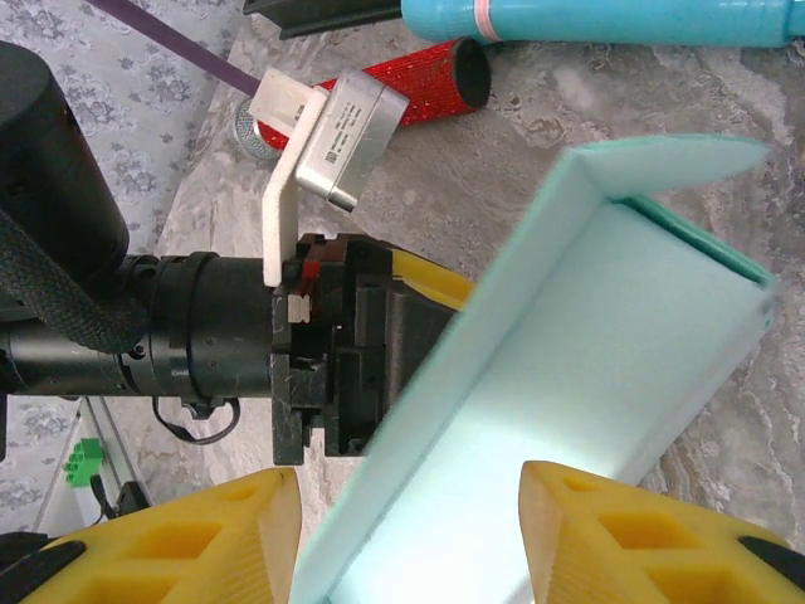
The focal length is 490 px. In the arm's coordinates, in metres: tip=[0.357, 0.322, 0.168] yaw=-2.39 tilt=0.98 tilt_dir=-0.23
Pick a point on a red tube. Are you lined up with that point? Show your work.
Red tube: at (415, 82)
Going straight down, the gripper lands at: (639, 470)
Gap right in the picture ≈ -0.074 m
Gap up in the picture ≈ 0.211 m
Picture right, in the arm's axes = (cos(yaw), sin(yaw)) = (cos(-2.39), sin(-2.39)) = (-0.731, -0.683)
Picture up, in the arm's axes = (-sin(yaw), cos(yaw)) = (0.683, -0.731)
Move = gap right × picture right + gap up × picture up = -0.074 × (-0.731, -0.683) + 0.211 × (0.683, -0.731) = (0.198, -0.104) m
New position = tip + move = (0.357, 0.322) + (0.198, -0.104) = (0.555, 0.218) m
Length of the move = √(0.198² + (-0.104)²) = 0.224 m
Lined up (within 0.02 m)? 0.224 ≥ 0.02, so no
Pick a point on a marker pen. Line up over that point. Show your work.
Marker pen: at (593, 19)
Going straight down, the gripper lands at: (639, 470)
Gap right in the picture ≈ 0.022 m, ignoring height (the point only appears left of the landing spot because of the viewpoint)
Gap up in the picture ≈ 0.196 m
Picture right, in the arm's axes = (cos(yaw), sin(yaw)) = (cos(-2.39), sin(-2.39)) = (-0.731, -0.683)
Picture up, in the arm's axes = (-sin(yaw), cos(yaw)) = (0.683, -0.731)
Move = gap right × picture right + gap up × picture up = 0.022 × (-0.731, -0.683) + 0.196 × (0.683, -0.731) = (0.118, -0.158) m
New position = tip + move = (0.357, 0.322) + (0.118, -0.158) = (0.475, 0.164) m
Length of the move = √(0.118² + (-0.158)²) = 0.197 m
Lined up to begin with (within 0.02 m)? 0.197 ≥ 0.02, so no
